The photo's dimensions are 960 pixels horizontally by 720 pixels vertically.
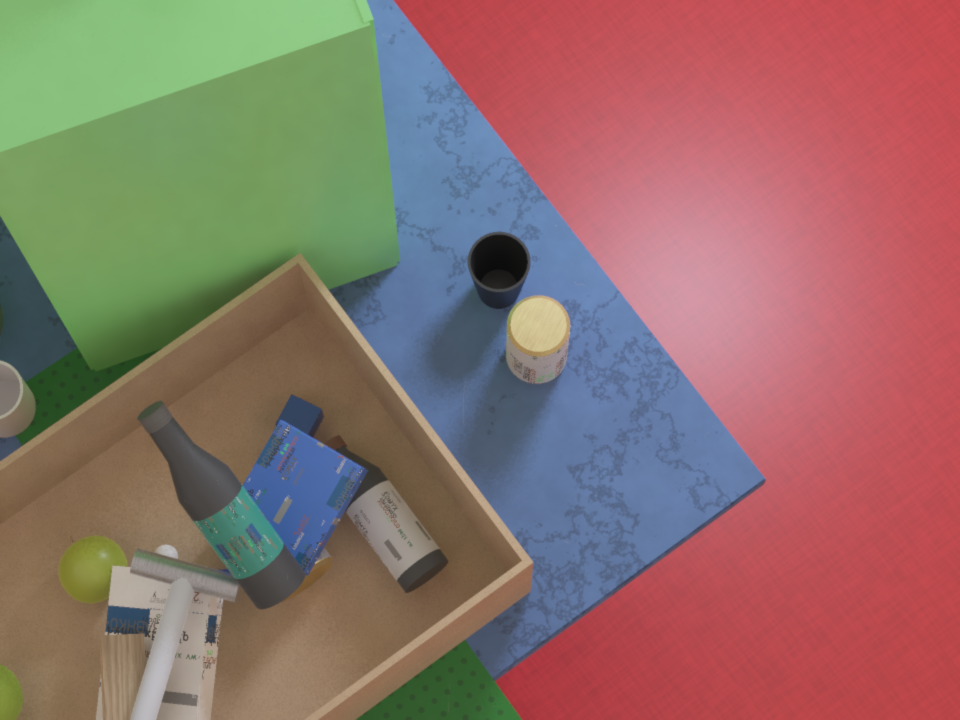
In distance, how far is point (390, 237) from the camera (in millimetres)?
2699

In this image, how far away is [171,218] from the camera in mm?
2406

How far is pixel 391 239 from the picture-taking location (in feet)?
8.881

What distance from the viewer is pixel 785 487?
335.1 centimetres

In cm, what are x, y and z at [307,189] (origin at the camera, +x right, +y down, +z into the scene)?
(-16.6, -16.4, 246.6)

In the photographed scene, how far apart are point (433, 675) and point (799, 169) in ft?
3.570

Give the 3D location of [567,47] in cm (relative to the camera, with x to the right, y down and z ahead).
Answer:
(12.0, -42.8, 351.0)

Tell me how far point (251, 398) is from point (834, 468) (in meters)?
0.933

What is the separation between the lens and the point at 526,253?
2701 millimetres

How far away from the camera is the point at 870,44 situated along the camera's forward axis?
11.516ft

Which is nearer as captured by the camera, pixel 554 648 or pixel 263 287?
pixel 263 287

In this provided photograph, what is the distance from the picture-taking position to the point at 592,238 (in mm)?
3439

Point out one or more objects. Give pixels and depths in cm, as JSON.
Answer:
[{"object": "box", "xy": [302, 490], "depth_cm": 262.2}, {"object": "bottle", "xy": [225, 513], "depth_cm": 251.0}]

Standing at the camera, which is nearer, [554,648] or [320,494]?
[320,494]

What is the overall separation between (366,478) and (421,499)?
7.9cm

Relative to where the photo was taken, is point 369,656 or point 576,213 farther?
point 576,213

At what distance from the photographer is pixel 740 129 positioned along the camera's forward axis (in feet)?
11.413

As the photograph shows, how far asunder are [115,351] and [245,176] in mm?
427
